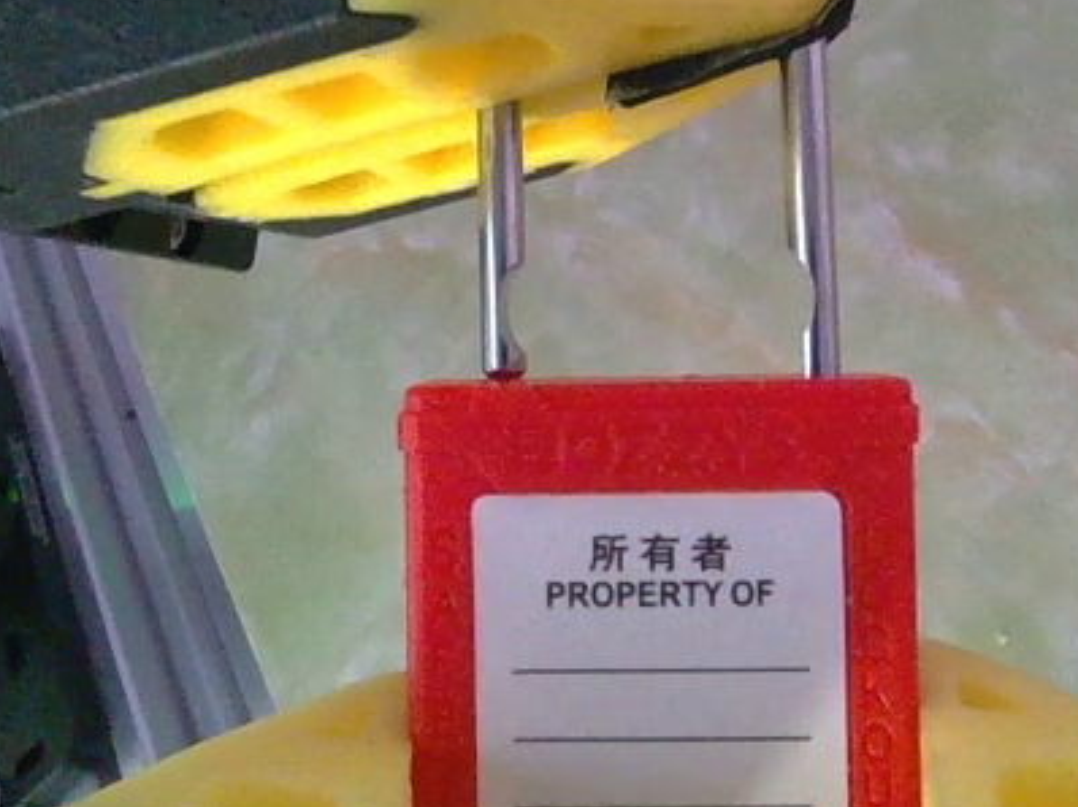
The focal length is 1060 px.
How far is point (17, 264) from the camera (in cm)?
42.1
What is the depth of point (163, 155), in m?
0.085
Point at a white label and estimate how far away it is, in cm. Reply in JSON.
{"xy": [656, 629], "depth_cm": 7.8}
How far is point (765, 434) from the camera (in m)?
0.081
